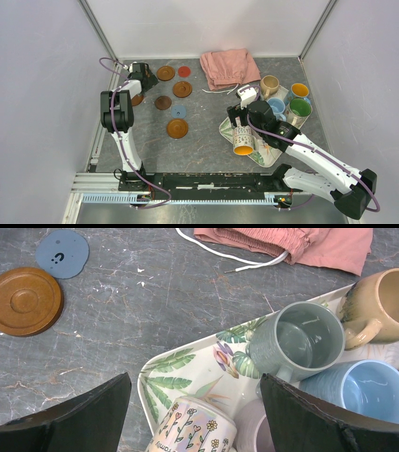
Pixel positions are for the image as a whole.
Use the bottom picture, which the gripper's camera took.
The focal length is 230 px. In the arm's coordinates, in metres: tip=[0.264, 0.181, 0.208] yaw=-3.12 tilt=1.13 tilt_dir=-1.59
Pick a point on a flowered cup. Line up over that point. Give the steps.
Flowered cup: pixel (191, 442)
Spot straight below the gripper: (185, 395)
Error right in the picture ~ 0.004 m
Error up in the picture ~ -0.053 m
Picture right, in the arm's axes = (cos(yaw), sin(yaw)) = (cos(-3.12), sin(-3.12)) = (-1.000, -0.022)
Picture up, in the arm's axes = (-sin(yaw), cos(yaw)) = (0.022, -1.000)
Move = error right * picture right + error up * picture up = 0.004 * (-1.000, -0.022) + (-0.053) * (0.022, -1.000) = (-0.005, 0.053) m
New position = tip + move = (0.264, 0.181) + (-0.005, 0.053) = (0.259, 0.234) m
Length of the move = sqrt((-0.005)**2 + 0.053**2) = 0.053 m
Already lined up (within 0.02 m)? 0.053 >= 0.02, so no
